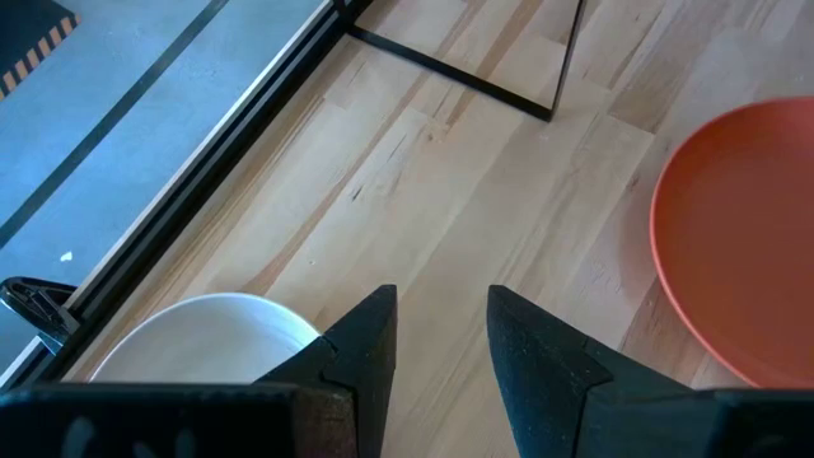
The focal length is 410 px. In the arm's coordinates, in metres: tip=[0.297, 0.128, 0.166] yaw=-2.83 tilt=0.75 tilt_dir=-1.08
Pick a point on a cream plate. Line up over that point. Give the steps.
Cream plate: pixel (204, 333)
Going straight down, the gripper lands at: (469, 361)
Error right in the image ≈ -0.194 m
Error up in the image ≈ 0.023 m
Image right, in the arm's axes = (cos(yaw), sin(yaw)) = (cos(-2.83), sin(-2.83)) = (-0.952, -0.307)
Image up, in the arm's axes = (-sin(yaw), cos(yaw)) = (0.307, -0.952)
Move = error right · image right + error up · image up = -0.194 · (-0.952, -0.307) + 0.023 · (0.307, -0.952) = (0.192, 0.038) m
New position = tip + move = (0.297, 0.128) + (0.192, 0.038) = (0.489, 0.166) m
Length of the move = √(0.192² + 0.038²) = 0.196 m
Lined up to begin with (within 0.02 m)? 0.196 ≥ 0.02, so no
